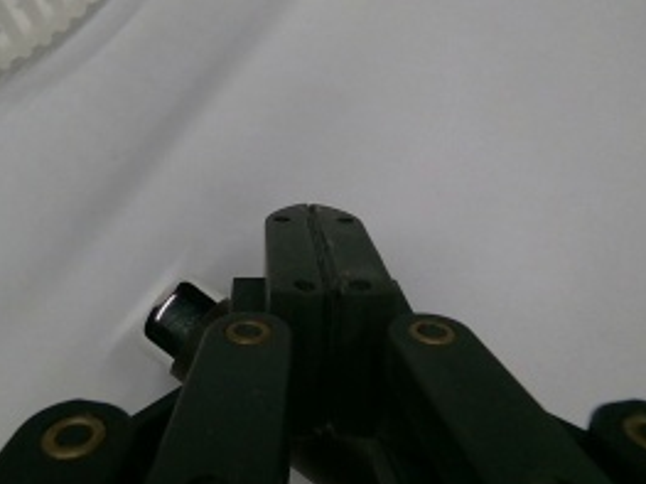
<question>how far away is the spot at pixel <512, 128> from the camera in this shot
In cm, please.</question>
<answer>14.4 cm</answer>
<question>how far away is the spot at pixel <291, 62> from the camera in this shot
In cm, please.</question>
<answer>14.6 cm</answer>
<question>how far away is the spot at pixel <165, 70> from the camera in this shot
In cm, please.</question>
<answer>14.2 cm</answer>
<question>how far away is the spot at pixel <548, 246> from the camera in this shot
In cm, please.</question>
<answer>13.3 cm</answer>
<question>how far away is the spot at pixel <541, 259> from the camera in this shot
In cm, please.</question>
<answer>13.1 cm</answer>
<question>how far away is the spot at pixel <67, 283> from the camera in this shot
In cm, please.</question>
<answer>11.8 cm</answer>
